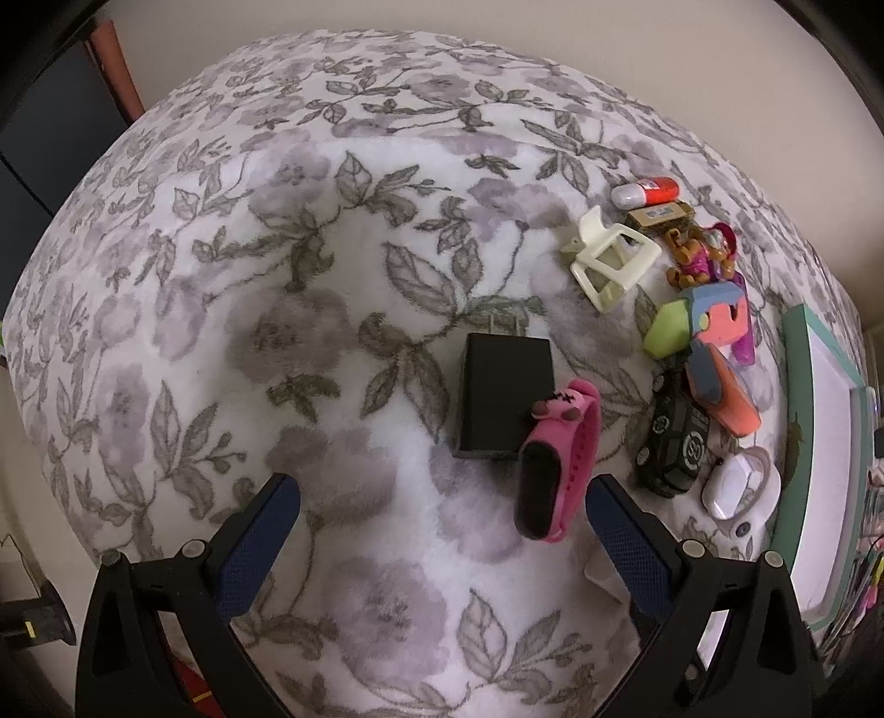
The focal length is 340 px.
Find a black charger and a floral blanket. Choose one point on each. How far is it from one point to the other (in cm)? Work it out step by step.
Black charger: pixel (508, 372), depth ≈ 13.6 cm
Floral blanket: pixel (259, 290), depth ≈ 16.8 cm
Difference across the image ≈ 13.8 cm
Depth difference = 16.8 - 13.6 = 3.2 cm
Total distance = sqrt(difference across the image^2 + depth difference^2) = sqrt(13.8^2 + 3.2^2) = 14.2 cm
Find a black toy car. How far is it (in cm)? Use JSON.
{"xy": [670, 454], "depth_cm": 13.5}
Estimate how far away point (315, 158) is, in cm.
19.0
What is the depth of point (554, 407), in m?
0.12
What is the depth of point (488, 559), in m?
0.14
